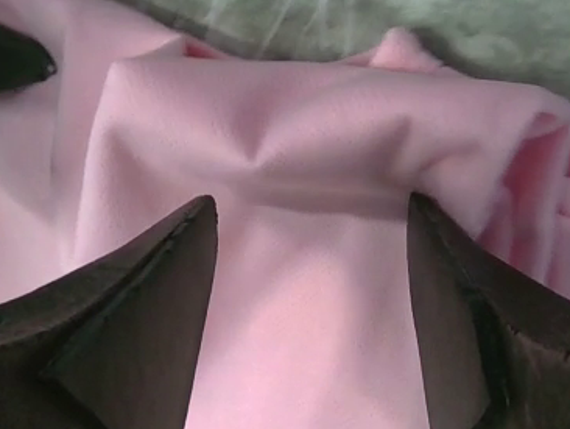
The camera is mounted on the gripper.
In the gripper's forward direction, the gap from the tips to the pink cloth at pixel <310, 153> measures 5 mm.
